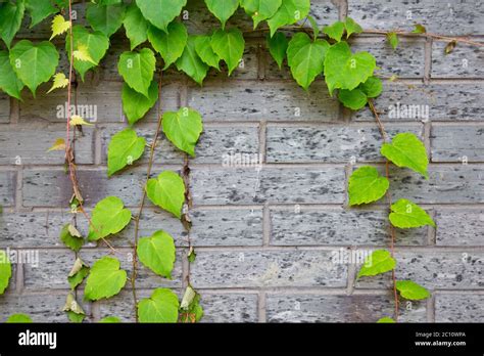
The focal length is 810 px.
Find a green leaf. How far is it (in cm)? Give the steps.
Position in the image: (34, 62)
Opposite edges: (19, 41), (47, 81)
Apparent size = √((47 - 19)² + (81 - 41)²) = 49 px
Actual size ≈ 6.8 cm
Depth = focal length × actual size / apparent size = 810 × 6.8 / 49 = 112.4 cm
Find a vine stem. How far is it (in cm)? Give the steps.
Position in the image: (143, 204)
Opposite edges: (135, 318), (161, 71)
Apparent size = √((161 - 135)² + (318 - 71)²) = 248 px
Actual size ≈ 36.6 cm
Depth = focal length × actual size / apparent size = 810 × 36.6 / 248 = 119.5 cm
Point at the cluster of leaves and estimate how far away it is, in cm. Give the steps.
Position in the image: (399, 209)
Opposite edges: (391, 319), (395, 135)
Apparent size = √((395 - 391)² + (319 - 135)²) = 184 px
Actual size ≈ 26.5 cm
Depth = focal length × actual size / apparent size = 810 × 26.5 / 184 = 116.7 cm
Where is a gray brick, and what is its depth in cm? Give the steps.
Position in the image: (202, 150)
Opposite edges: (102, 144), (257, 142)
Apparent size = √((257 - 102)² + (144 - 142)²) = 155 px
Actual size ≈ 22.7 cm
Depth = focal length × actual size / apparent size = 810 × 22.7 / 155 = 118.6 cm
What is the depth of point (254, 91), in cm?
117.7
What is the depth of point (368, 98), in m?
1.172
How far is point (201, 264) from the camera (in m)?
1.190
